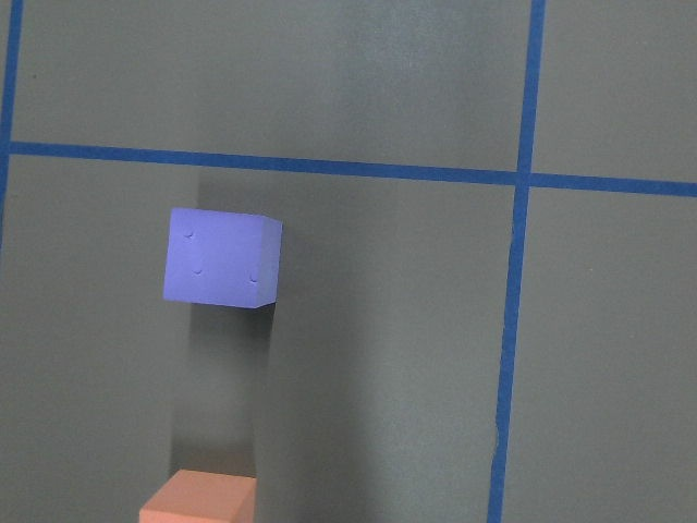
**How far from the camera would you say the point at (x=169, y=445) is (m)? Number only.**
0.387

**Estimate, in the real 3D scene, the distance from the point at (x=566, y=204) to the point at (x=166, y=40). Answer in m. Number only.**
0.327

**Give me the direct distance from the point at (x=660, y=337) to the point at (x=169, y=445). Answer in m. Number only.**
0.374

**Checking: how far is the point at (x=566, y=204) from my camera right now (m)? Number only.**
0.365

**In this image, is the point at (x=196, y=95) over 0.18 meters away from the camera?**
Yes

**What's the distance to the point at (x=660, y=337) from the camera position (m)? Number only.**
0.360

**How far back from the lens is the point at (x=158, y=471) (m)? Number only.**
0.387

